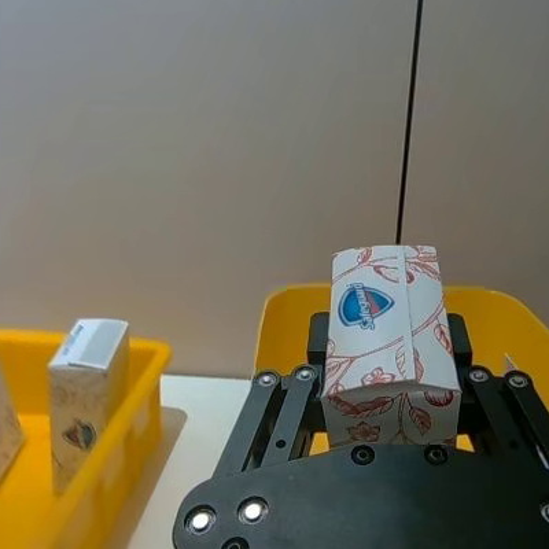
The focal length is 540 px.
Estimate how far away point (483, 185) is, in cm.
45.1
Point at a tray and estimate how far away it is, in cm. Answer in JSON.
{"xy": [25, 519], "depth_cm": 33.7}
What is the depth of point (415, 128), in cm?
43.7
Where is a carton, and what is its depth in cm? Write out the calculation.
Pixel: (390, 389)
Edges: (327, 346), (450, 343)
Size in pixels = sqrt((450 - 327)^2 + (346 - 343)^2) = 123 px
Actual size ≈ 3.4 cm
Distance = focal length * actual size / size in pixels = 540 * 3.4 / 123 = 14.9 cm
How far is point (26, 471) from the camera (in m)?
0.372
